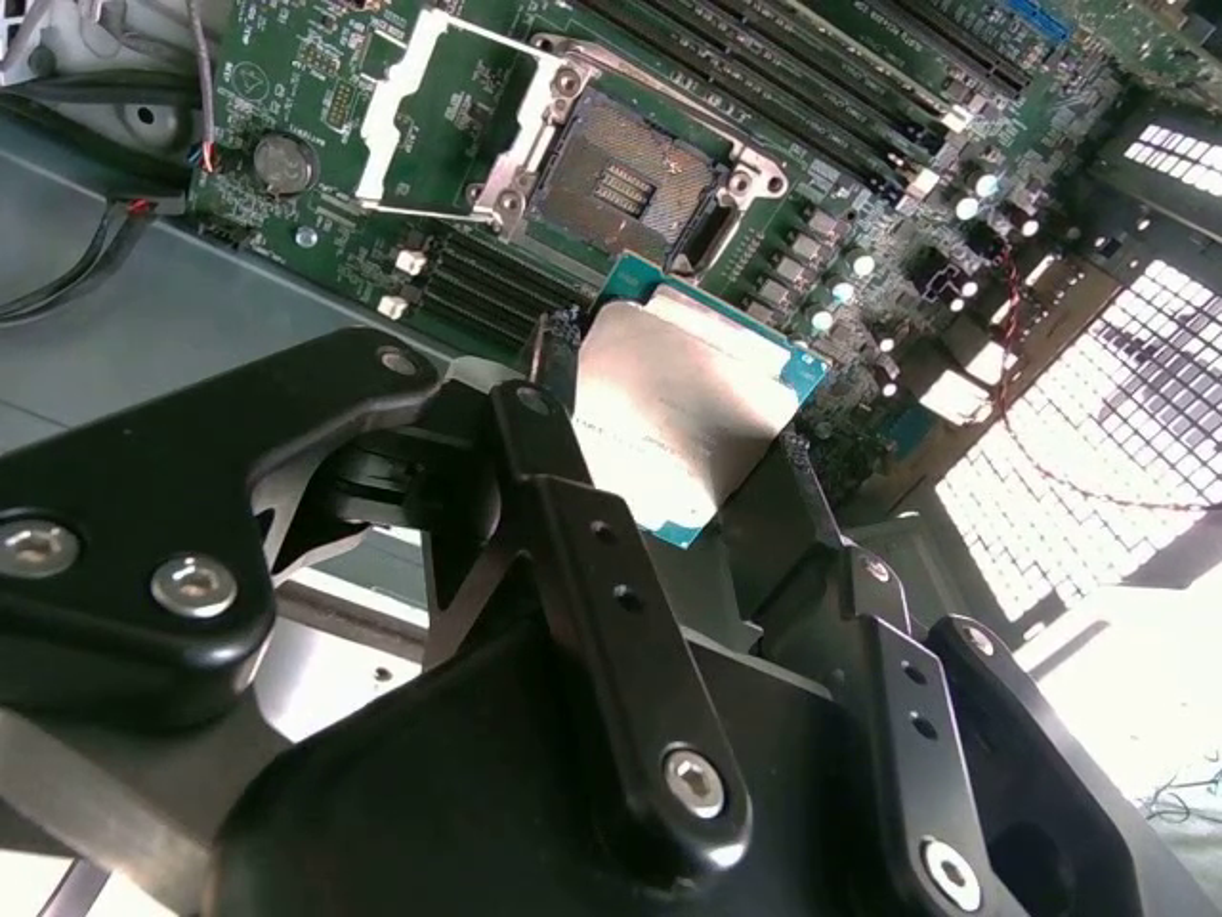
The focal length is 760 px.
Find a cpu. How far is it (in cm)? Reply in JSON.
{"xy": [690, 423], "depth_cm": 15.0}
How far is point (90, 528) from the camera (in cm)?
6.3
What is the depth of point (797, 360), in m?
0.152
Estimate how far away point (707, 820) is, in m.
0.061
